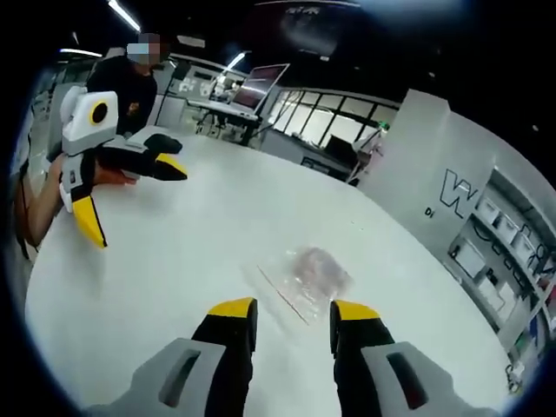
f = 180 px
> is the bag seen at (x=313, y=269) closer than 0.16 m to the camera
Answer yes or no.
No
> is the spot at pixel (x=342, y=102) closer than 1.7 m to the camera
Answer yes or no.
No
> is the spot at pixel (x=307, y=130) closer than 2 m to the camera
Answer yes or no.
No
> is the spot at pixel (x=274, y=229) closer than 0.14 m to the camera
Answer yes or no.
No
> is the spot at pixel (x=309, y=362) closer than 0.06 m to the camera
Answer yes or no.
No
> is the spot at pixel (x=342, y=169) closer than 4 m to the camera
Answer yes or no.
Yes
